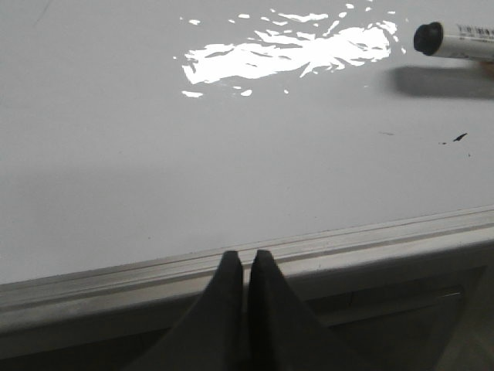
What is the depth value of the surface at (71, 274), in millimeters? 158 millimeters
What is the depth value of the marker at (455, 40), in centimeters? 19.2 centimeters
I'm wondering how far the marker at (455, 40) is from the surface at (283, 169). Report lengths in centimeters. 10.7 centimeters
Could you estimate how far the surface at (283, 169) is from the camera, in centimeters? 19.6 centimeters
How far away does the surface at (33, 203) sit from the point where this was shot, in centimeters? 17.7 centimeters
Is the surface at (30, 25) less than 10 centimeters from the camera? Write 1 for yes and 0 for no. 0
